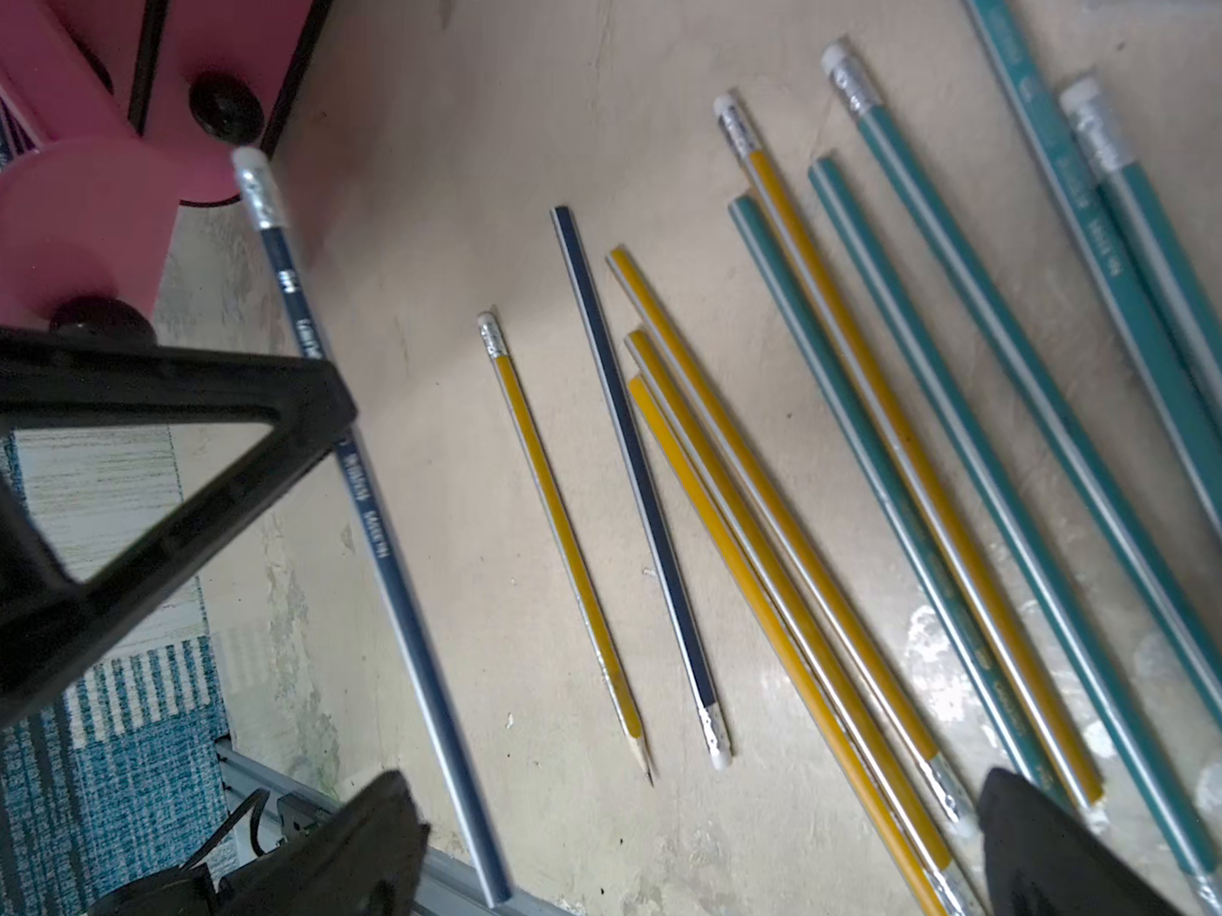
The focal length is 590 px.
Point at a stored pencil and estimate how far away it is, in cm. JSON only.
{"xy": [594, 618], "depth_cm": 22.5}
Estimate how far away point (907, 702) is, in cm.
15.8
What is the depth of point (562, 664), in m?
0.249
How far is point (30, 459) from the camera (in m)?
0.563
